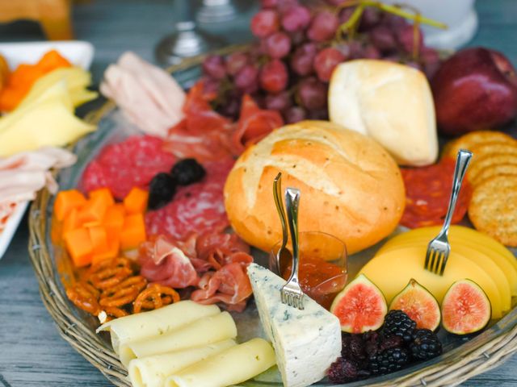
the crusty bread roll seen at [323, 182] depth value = 62.5cm
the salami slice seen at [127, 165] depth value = 75.7cm
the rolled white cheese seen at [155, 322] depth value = 57.9cm
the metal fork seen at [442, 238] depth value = 58.0cm
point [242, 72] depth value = 76.9cm
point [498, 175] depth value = 67.5cm
